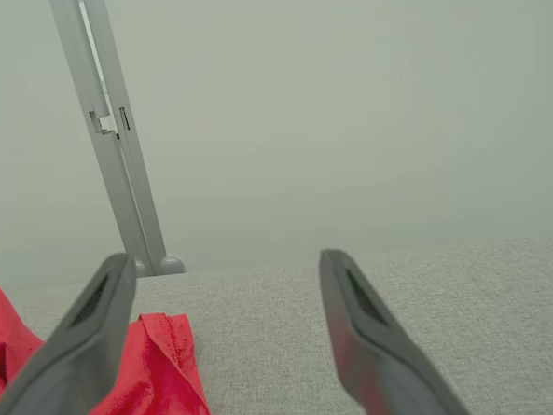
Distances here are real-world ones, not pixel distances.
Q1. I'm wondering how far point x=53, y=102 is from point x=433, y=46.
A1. About 21.9 inches

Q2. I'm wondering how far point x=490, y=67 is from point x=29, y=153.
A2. About 27.6 inches

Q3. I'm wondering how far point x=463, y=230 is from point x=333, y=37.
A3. About 14.2 inches

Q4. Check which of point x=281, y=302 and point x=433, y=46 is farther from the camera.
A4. Point x=433, y=46

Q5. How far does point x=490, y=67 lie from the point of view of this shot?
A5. About 26.6 inches

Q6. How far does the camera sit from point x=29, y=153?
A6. About 27.9 inches

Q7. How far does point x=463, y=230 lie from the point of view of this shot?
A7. About 30.1 inches

